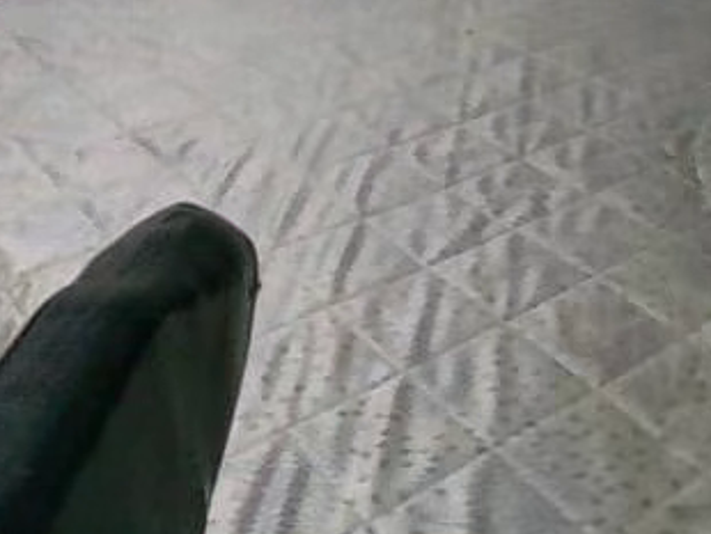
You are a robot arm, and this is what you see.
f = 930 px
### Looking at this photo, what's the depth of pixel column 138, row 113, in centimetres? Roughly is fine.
~104 centimetres

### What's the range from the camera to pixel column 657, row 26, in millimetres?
~1135 millimetres

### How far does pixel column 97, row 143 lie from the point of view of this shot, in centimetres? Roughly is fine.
~99 centimetres

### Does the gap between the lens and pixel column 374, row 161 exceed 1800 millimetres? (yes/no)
No

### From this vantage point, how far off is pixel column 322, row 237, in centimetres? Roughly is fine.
~83 centimetres

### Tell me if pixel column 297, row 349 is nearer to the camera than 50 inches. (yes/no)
Yes

